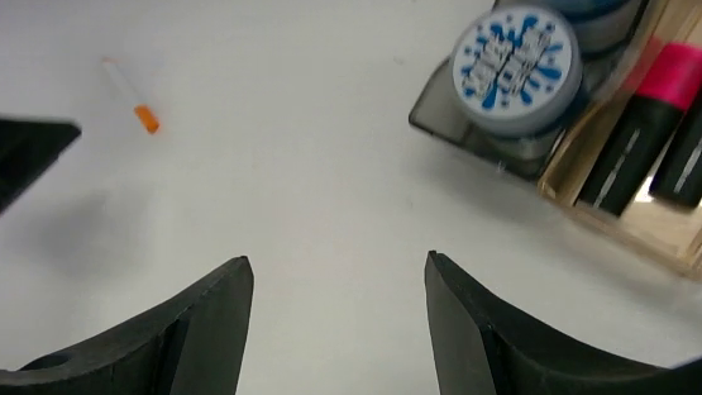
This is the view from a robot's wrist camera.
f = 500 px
Prompt: After going 0.07m forward, am I still short of the pink cap? (Y/N)
Response: Y

Prompt: Which side of the fingers is the orange-ended pen on, and how far over?
Response: left 0.196m

Prompt: Identify whether the pink cap is left or right of the gripper in the image.
Response: right

Prompt: Robot self-check: advance 0.39m in gripper direction; still short of the orange-ended pen? (Y/N)
Response: N

